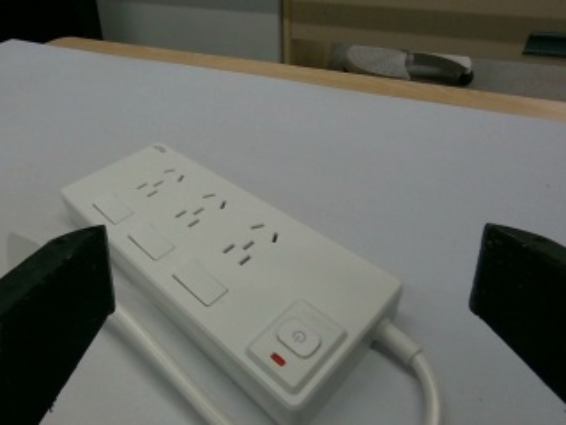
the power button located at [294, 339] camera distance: 16.6 cm
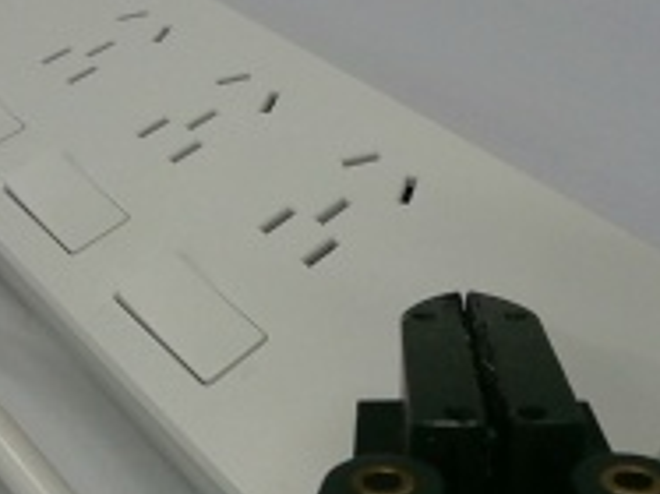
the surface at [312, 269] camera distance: 14.3 cm
